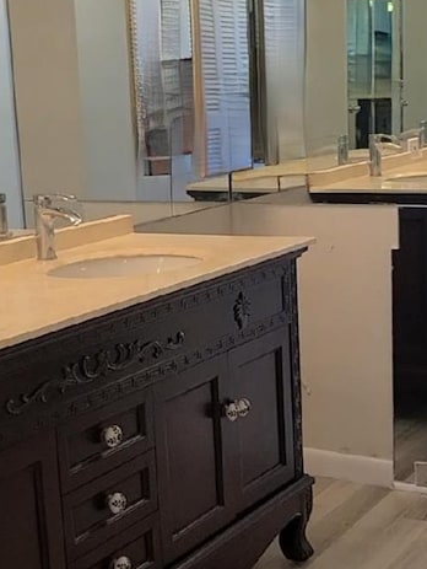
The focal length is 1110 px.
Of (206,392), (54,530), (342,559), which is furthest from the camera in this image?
(342,559)

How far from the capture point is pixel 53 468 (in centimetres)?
201

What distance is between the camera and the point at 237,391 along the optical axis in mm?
2562

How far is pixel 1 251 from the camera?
2.58 metres

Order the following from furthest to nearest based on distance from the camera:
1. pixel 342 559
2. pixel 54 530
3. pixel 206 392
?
1. pixel 342 559
2. pixel 206 392
3. pixel 54 530

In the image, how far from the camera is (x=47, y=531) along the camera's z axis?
6.57ft

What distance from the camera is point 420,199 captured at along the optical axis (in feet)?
10.6

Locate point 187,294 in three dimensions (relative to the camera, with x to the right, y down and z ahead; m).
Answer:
(-0.06, 0.02, 2.32)

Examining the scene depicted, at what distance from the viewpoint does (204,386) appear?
2445mm

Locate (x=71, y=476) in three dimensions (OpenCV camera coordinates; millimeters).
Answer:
(-262, 354, 2059)

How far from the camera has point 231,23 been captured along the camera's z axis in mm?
3251

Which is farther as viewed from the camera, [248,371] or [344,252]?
[344,252]

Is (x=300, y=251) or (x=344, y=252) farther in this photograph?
(x=344, y=252)

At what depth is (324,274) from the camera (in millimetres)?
3416

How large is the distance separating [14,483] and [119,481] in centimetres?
31

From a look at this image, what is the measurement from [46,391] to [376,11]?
1857 millimetres

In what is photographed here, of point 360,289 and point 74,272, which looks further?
point 360,289

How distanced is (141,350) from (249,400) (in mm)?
480

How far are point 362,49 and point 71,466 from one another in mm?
1816

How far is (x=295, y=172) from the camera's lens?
3.45 m

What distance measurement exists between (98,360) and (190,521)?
20.8 inches

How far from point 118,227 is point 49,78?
44 cm

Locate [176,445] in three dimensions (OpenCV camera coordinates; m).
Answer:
(-0.08, 0.34, 2.36)
